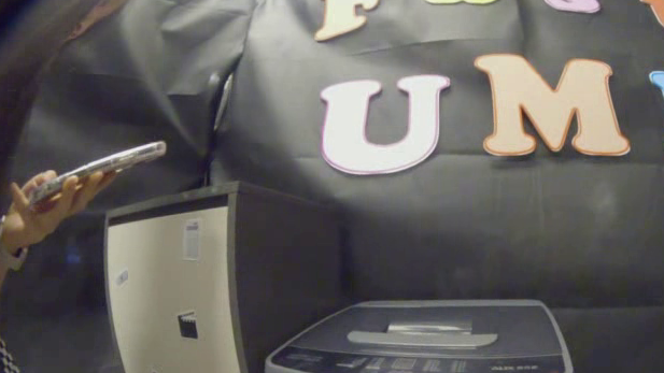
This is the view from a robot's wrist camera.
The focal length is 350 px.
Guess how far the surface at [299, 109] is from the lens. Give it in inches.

Approx. 32.6in

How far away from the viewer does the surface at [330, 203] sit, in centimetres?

Approx. 72.5cm

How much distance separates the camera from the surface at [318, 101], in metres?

Approx. 0.815m

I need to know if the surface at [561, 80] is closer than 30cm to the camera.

No

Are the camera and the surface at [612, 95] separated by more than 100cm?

No

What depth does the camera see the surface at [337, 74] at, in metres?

Approx. 0.822m

